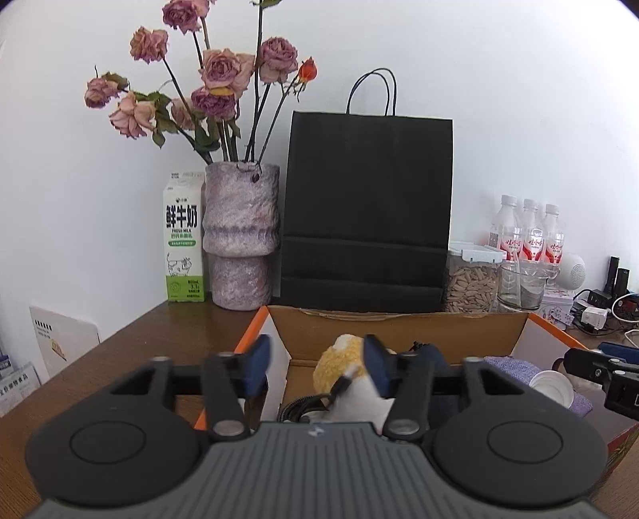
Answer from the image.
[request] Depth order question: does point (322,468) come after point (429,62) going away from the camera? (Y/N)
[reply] N
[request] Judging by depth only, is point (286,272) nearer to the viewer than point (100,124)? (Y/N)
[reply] Y
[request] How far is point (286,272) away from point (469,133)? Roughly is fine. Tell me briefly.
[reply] About 17 inches.
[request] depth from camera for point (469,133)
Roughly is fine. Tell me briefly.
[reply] About 19 inches from the camera.
